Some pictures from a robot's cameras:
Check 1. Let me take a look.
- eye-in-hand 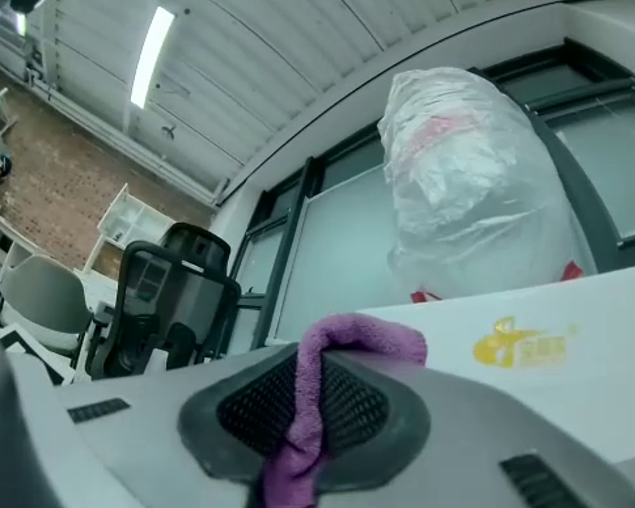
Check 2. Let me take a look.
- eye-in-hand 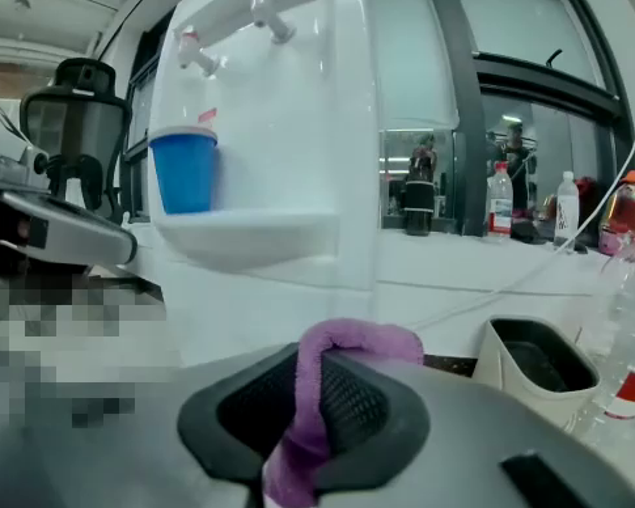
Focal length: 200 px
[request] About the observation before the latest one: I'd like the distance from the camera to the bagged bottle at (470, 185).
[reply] The bagged bottle at (470, 185) lies at roughly 0.17 m from the camera.
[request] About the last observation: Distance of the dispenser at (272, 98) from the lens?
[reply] Measured from the camera, the dispenser at (272, 98) is 0.16 m away.
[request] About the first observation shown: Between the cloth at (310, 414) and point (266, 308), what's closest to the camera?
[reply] Weighing the cloth at (310, 414) against point (266, 308) for camera distance, the nearer is the cloth at (310, 414).
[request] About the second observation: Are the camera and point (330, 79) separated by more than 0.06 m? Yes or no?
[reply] Yes
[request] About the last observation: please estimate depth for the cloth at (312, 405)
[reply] The scene depth at the cloth at (312, 405) is 0.10 m.
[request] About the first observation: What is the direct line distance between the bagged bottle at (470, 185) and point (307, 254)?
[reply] The vector from the bagged bottle at (470, 185) to point (307, 254) has a length of 1.27 m.
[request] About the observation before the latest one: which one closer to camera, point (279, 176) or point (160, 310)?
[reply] Between point (279, 176) and point (160, 310), the one closer to the camera is point (160, 310).
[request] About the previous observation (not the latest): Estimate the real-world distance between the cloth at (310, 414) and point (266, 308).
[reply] From the cloth at (310, 414) to point (266, 308) it is 1.28 m.
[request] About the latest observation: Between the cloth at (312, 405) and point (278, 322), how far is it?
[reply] A straight line from point (278, 322) to the cloth at (312, 405) would be 0.09 m long.
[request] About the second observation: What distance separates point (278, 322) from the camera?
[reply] Point (278, 322) appears at a camera distance of 0.17 m.
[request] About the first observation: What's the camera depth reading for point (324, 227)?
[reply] Along the camera's viewing axis, point (324, 227) is 1.43 m out.
